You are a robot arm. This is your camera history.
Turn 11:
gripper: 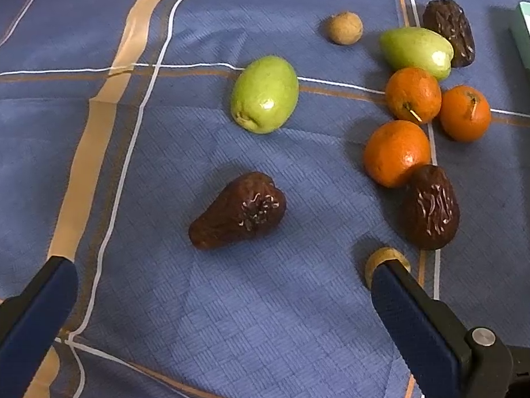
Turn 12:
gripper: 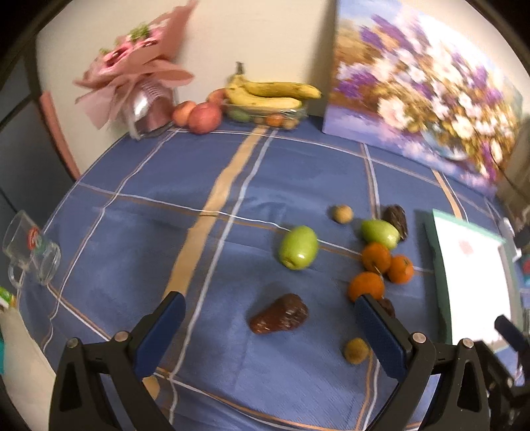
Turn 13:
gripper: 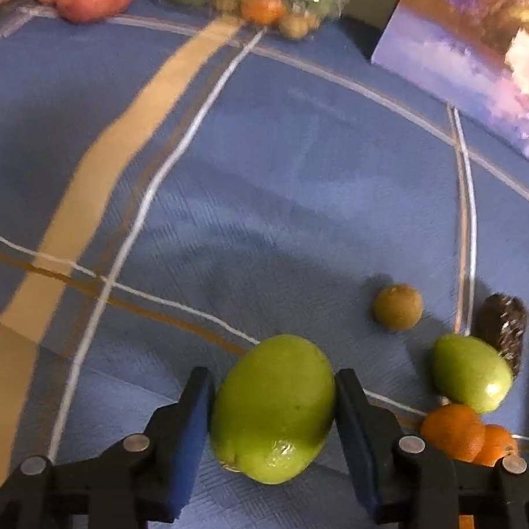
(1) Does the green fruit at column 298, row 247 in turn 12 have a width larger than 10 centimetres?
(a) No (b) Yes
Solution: (a) No
